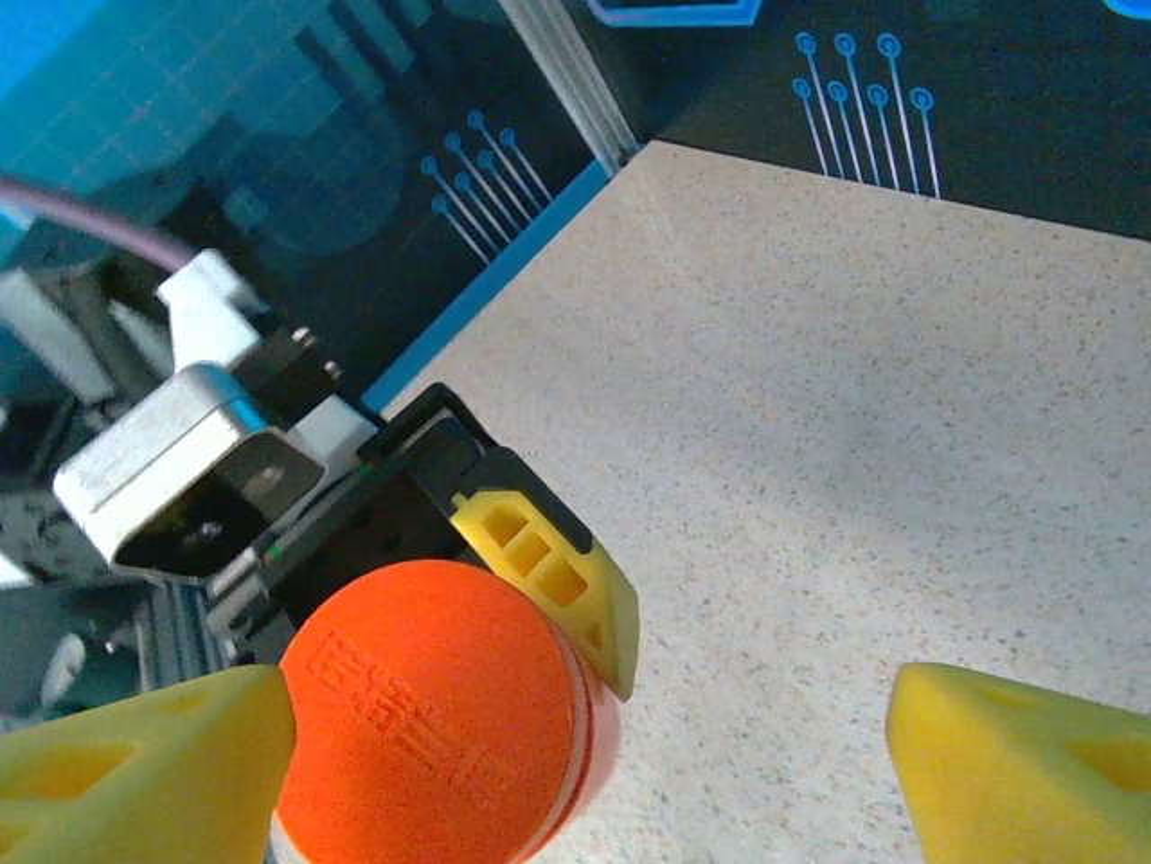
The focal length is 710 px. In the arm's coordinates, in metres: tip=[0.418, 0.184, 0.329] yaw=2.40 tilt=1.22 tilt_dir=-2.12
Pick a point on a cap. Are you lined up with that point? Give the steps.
Cap: at (432, 711)
Going straight down, the gripper lands: below the picture
Gap right in the picture ≈ -0.027 m
Gap up in the picture ≈ 0.004 m
Picture right, in the arm's axes = (cos(yaw), sin(yaw)) = (cos(2.40), sin(2.40)) = (-0.737, 0.675)
Picture up, in the arm's axes = (-sin(yaw), cos(yaw)) = (-0.675, -0.737)
Move = gap right × picture right + gap up × picture up = -0.027 × (-0.737, 0.675) + 0.004 × (-0.675, -0.737) = (0.017, -0.021) m
Goal = tip + move = (0.418, 0.184) + (0.017, -0.021) = (0.435, 0.163) m
Length of the move = √(0.017² + (-0.021)²) = 0.027 m
Lined up (within 0.02 m)? 0.027 ≥ 0.02, so no
